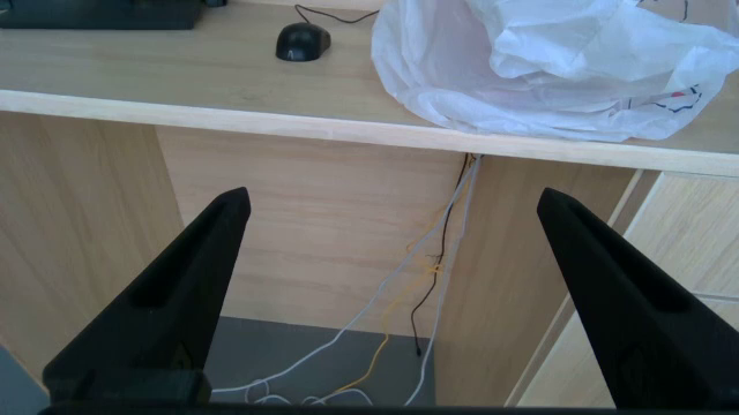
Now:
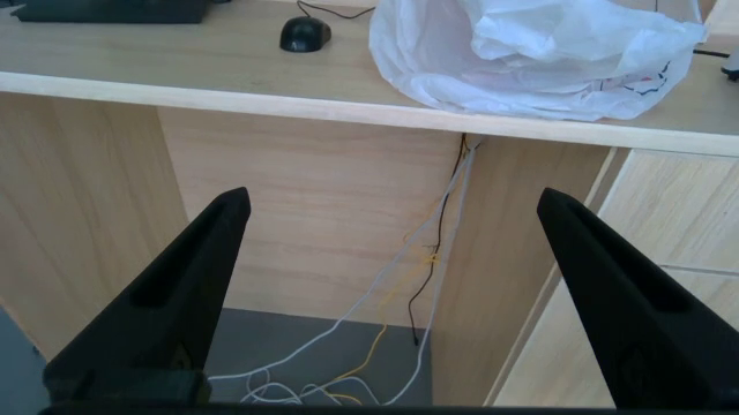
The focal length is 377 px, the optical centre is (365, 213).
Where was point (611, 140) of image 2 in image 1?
[638, 161]
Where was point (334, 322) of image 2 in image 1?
[336, 331]
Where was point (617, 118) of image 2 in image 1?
[646, 138]
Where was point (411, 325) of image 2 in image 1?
[414, 335]
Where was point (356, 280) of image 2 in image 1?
[357, 289]
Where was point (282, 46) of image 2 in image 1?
[278, 55]
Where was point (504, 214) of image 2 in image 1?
[513, 229]
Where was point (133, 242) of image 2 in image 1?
[127, 253]
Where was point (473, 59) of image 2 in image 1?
[490, 76]
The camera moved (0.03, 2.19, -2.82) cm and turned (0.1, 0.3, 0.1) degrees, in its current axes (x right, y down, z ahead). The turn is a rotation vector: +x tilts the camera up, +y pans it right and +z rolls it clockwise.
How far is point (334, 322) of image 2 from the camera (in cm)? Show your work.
In image 1: (336, 331)
Lens distortion: small
Corrected for the turn = (336, 331) rotated by (-0.1, -0.3, -0.1) degrees = (334, 332)
Disparity in y = 332 - 322 = 10 px
Pixels from centre = 332 - 213 = 119 px
Depth = (focal length × move down - pixels from centre × move ahead) / disparity = (377 × 2.19 - 119 × (-2.82)) / 10 = (825.63 - (-335.58)) / 10 = 1161.21 / 10 = 116.1 cm
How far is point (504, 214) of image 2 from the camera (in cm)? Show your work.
In image 1: (513, 229)
Lens distortion: small
Corrected for the turn = (513, 229) rotated by (-0.1, -0.3, -0.1) degrees = (511, 229)
Disparity in y = 229 - 214 = 15 px
Pixels from centre = 229 - 213 = 16 px
Depth = (focal length × move down - pixels from centre × move ahead) / disparity = (377 × 2.19 - 16 × (-2.82)) / 15 = (825.63 - (-45.12)) / 15 = 870.75 / 15 = 58.0 cm
